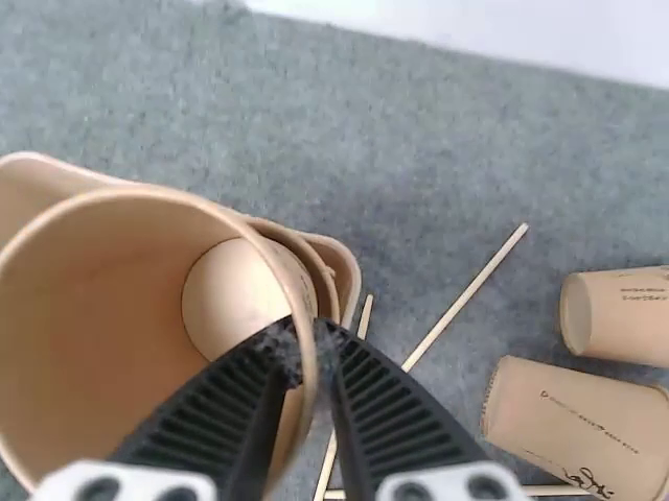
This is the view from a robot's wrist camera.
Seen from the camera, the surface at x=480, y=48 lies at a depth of 0.39 metres.
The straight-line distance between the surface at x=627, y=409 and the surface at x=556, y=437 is 0.04 metres.
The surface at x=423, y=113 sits 0.37 metres from the camera.
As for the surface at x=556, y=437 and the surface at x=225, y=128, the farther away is the surface at x=225, y=128.
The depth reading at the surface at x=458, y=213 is 0.35 metres.
